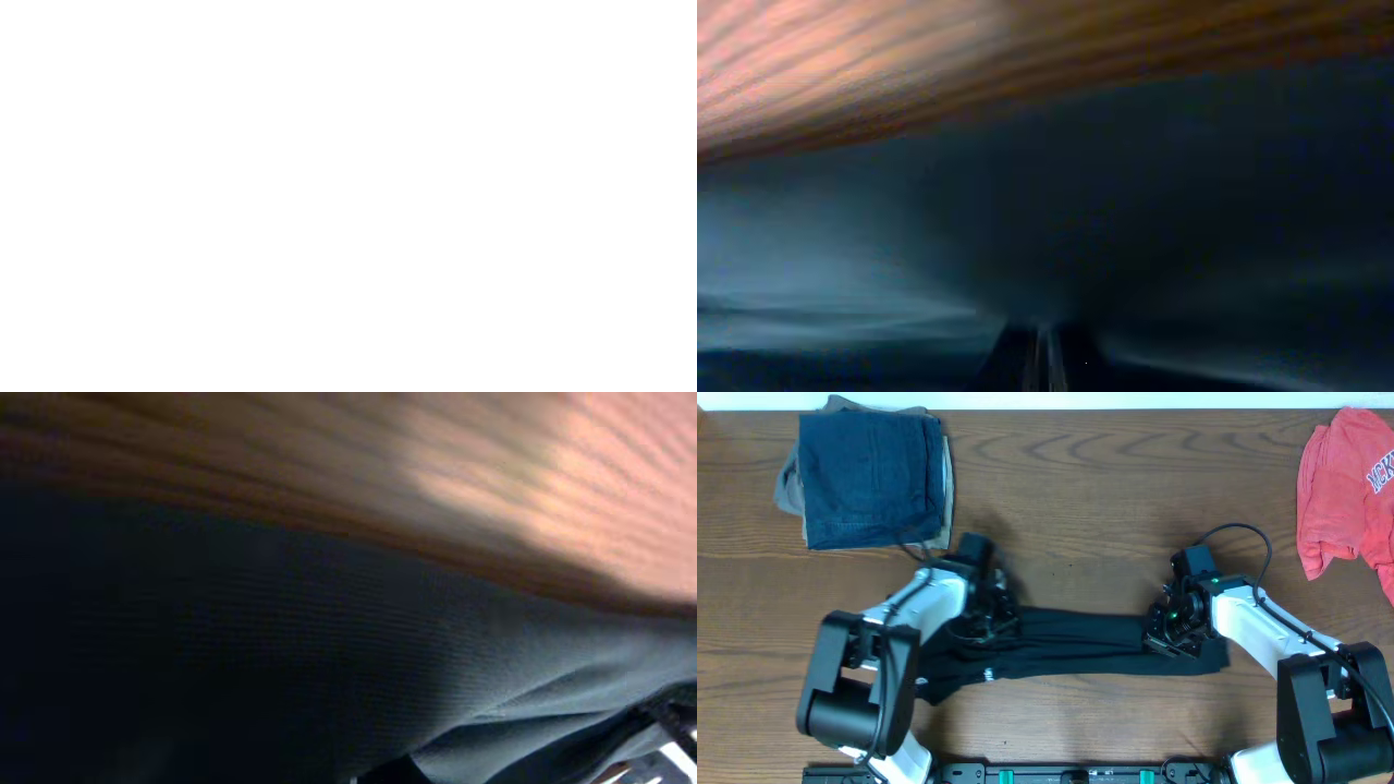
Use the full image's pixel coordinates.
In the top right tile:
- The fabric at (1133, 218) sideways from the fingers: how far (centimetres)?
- right 2.0 cm
